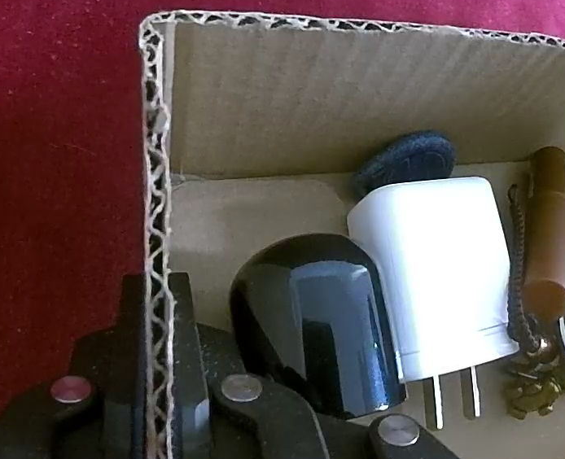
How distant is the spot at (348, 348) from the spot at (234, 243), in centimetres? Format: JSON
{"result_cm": 4.8}
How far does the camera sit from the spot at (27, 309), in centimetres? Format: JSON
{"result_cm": 12.1}
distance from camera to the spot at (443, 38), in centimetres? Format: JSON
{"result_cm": 9.8}
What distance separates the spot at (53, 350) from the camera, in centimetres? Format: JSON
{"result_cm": 12.0}
